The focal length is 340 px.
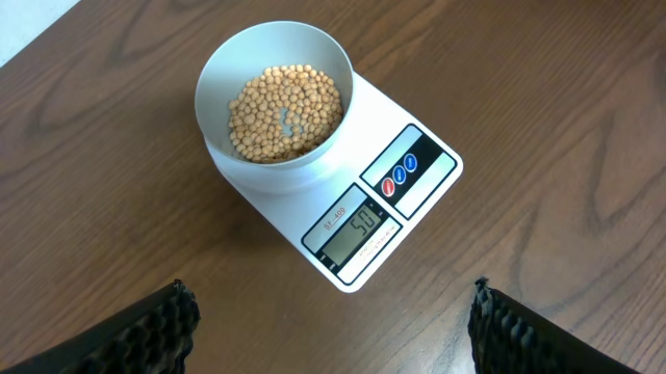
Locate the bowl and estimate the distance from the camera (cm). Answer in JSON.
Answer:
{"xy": [212, 78], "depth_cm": 27.0}

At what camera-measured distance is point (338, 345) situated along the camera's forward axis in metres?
0.276

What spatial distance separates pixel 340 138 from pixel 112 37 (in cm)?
30.5

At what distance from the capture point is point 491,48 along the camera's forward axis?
1.092 feet

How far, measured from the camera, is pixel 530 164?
29.9 centimetres

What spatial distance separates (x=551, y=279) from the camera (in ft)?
0.896

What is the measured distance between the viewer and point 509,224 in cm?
28.7

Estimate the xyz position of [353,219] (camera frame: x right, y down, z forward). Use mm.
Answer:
(14, 27, 282)

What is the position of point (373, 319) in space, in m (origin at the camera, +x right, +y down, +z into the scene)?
(0.031, 0.109, 0.278)

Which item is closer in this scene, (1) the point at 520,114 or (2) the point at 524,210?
(2) the point at 524,210

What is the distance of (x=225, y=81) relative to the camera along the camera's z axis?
0.921 feet

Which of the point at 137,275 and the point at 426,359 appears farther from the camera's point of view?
the point at 137,275

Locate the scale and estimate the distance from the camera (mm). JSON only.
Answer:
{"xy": [380, 114], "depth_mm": 301}

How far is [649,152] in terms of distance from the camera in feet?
0.956

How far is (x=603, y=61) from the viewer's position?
0.317 metres

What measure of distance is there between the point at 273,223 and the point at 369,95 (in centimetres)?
14.4

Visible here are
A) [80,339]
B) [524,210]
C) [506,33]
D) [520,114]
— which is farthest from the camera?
[506,33]

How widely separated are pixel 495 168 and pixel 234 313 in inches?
10.32

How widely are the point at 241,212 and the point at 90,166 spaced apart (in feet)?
0.565
